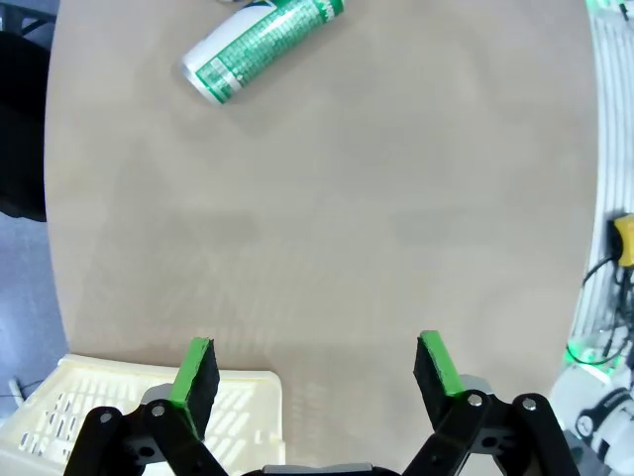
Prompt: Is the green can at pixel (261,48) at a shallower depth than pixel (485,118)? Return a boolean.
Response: True

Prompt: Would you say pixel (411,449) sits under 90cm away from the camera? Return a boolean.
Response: True

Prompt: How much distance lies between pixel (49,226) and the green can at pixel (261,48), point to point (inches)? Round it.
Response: 11in.

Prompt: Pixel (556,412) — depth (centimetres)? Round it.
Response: 51cm.

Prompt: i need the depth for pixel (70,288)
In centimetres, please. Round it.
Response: 31cm.

